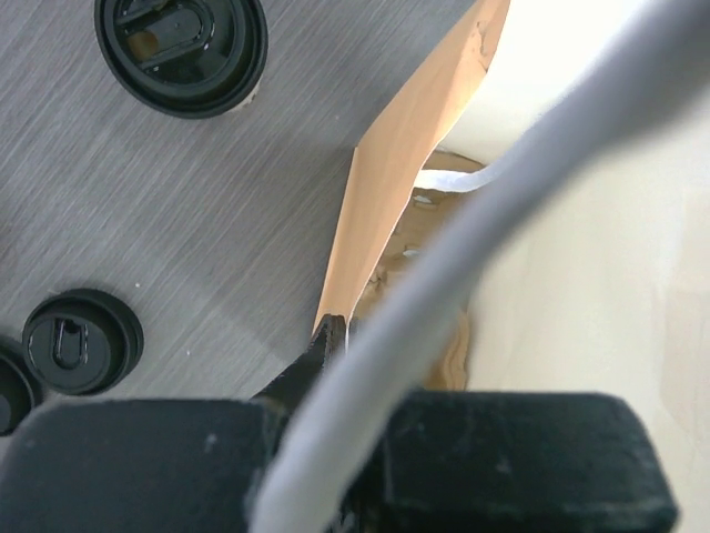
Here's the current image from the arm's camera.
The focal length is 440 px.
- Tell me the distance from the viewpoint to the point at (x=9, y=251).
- 35.1 centimetres
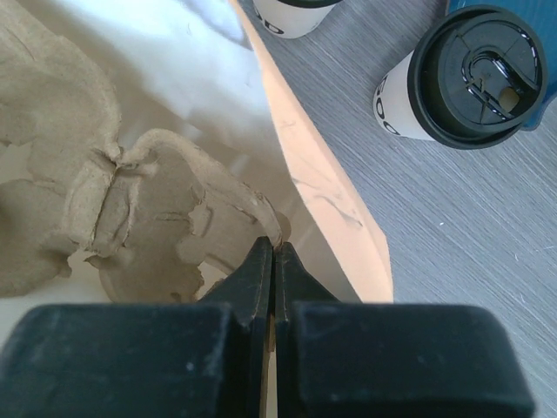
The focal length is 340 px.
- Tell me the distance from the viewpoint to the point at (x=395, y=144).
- 33.0 centimetres
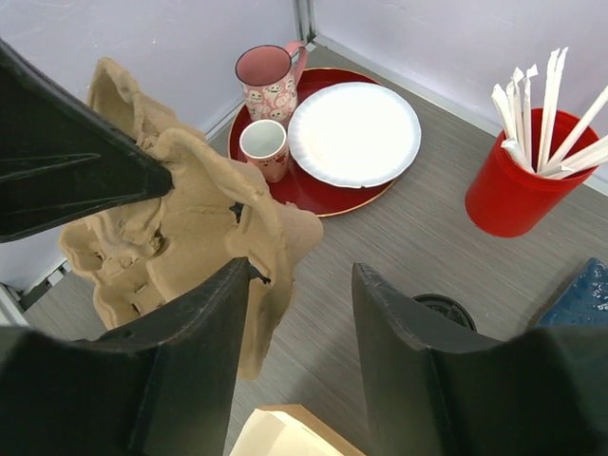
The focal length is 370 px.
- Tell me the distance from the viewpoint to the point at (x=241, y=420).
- 47.2 centimetres
